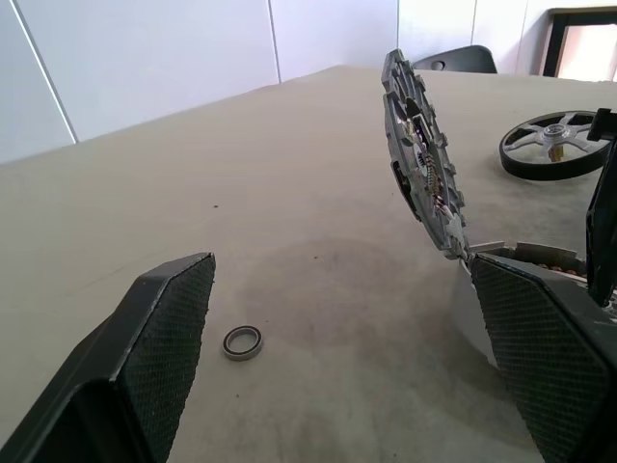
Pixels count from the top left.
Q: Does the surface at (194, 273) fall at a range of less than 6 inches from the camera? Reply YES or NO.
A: YES
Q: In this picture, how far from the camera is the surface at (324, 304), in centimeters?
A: 21.7 centimeters
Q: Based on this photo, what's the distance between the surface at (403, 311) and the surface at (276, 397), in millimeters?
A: 80 millimeters
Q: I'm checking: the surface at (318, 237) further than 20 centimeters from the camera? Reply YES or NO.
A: YES
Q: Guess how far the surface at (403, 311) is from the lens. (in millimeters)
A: 202 millimeters
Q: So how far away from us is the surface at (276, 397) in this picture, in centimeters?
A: 16.8 centimeters
